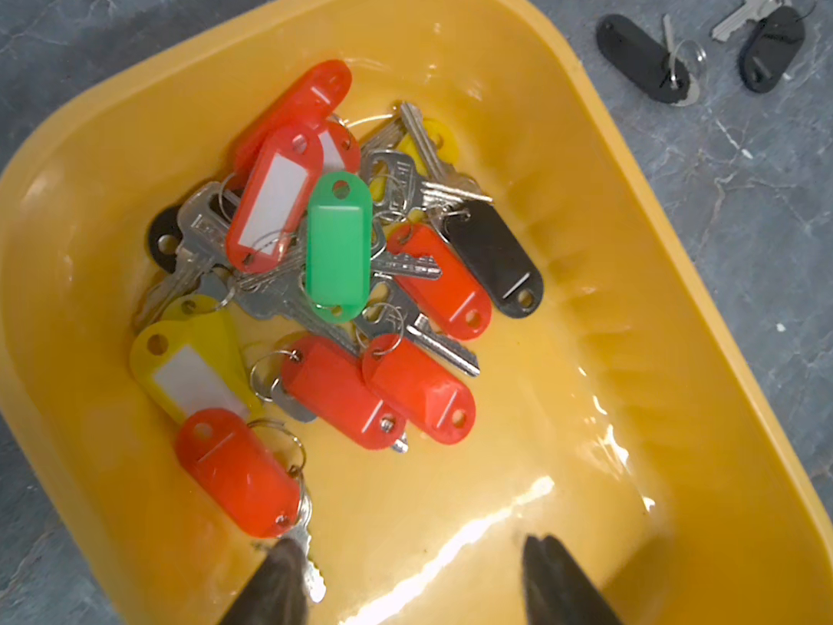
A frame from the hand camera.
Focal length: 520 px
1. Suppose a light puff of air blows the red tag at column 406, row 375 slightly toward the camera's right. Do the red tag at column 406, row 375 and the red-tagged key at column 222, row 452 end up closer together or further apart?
Further apart
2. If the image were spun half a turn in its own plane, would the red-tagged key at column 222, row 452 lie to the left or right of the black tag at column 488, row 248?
Right
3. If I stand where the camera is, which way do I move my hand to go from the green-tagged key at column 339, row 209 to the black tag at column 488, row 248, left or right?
Right
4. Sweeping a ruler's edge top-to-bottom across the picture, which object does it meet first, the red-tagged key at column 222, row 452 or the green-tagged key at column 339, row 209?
The green-tagged key
